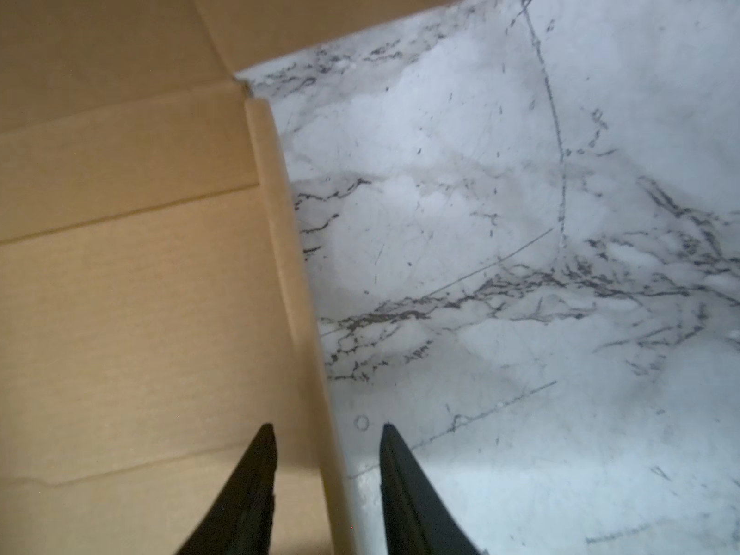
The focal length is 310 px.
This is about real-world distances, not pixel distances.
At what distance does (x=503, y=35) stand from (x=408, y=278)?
0.316 ft

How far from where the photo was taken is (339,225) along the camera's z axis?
0.388ft

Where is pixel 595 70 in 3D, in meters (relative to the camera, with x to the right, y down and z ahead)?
(0.086, -0.075, 0.130)

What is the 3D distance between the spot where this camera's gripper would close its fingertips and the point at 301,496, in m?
0.037

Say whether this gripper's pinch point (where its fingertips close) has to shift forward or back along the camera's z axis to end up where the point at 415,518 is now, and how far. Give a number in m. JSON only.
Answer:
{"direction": "back", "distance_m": 0.029}

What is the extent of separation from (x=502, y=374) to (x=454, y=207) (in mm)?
62

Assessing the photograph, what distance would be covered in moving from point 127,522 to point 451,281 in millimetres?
146

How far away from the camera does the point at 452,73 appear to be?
0.123 m

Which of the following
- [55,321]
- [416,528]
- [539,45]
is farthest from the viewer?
[539,45]

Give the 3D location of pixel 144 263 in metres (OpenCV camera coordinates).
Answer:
(-0.084, -0.005, 0.106)

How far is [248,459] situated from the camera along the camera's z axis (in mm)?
77

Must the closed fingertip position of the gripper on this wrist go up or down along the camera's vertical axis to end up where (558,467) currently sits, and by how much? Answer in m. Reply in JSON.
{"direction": "down", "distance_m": 0.020}

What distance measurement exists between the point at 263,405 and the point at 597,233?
14.1cm

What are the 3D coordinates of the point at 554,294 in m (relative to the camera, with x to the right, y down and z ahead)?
(0.069, 0.006, 0.130)

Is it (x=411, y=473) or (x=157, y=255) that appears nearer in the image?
(x=411, y=473)

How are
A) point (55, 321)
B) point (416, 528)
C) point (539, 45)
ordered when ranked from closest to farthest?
point (416, 528)
point (55, 321)
point (539, 45)

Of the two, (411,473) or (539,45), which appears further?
(539,45)

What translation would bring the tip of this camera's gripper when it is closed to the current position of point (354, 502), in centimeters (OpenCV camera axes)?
(0.7, 3.2, 2.5)

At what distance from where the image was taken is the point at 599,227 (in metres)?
0.132

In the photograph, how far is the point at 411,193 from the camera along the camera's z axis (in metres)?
0.122

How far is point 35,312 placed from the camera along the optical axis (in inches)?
3.94

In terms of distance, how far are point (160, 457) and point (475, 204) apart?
0.148 m

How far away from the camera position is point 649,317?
0.441 feet

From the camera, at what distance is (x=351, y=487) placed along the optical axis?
12.0cm

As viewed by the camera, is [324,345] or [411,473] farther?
[324,345]

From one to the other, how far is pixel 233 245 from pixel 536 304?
0.117 meters

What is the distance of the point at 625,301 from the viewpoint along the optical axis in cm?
13.3
